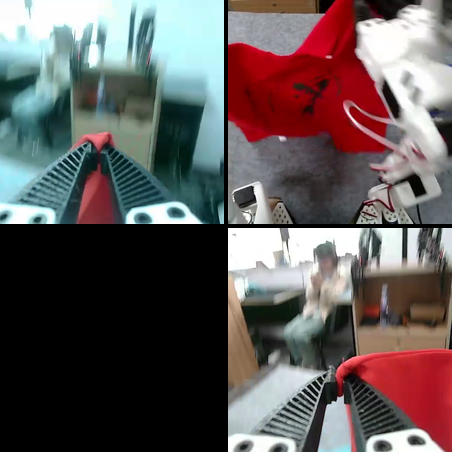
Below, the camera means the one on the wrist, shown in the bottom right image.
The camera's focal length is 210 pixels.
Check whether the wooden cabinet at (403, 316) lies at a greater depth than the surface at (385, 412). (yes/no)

Yes

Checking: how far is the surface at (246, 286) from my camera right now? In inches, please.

78.8in

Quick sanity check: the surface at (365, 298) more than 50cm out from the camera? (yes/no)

Yes

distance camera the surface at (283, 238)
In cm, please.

200.1cm

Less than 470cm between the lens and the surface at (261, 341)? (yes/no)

Yes

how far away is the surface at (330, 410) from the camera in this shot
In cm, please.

56.4cm

